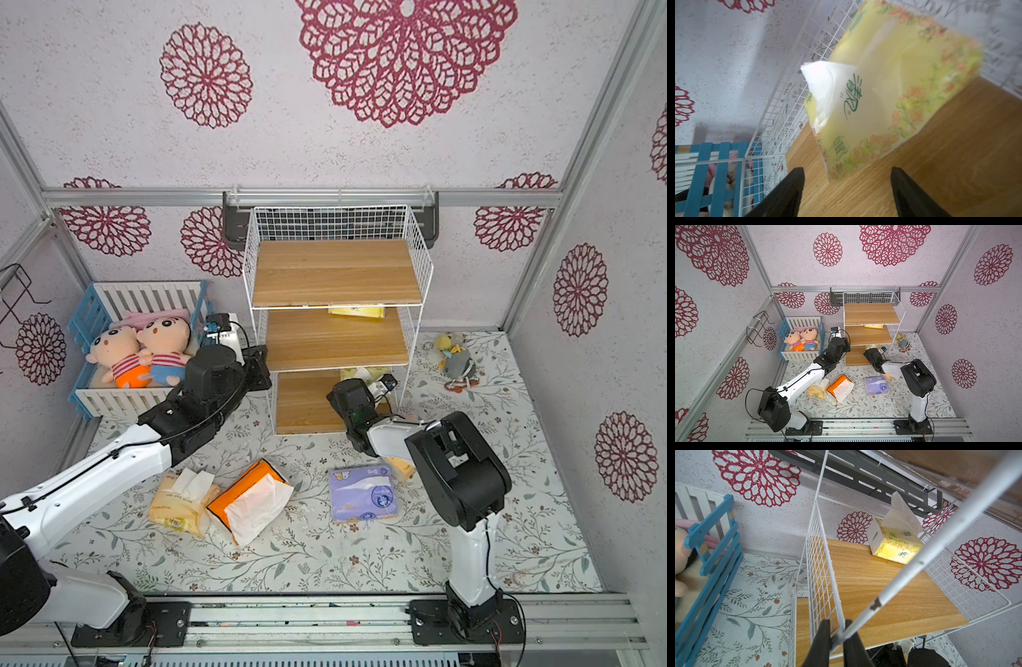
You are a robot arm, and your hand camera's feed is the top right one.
**Current distance from fingertips to the loose tissue located at (825,88)? [metres]**
0.072 m

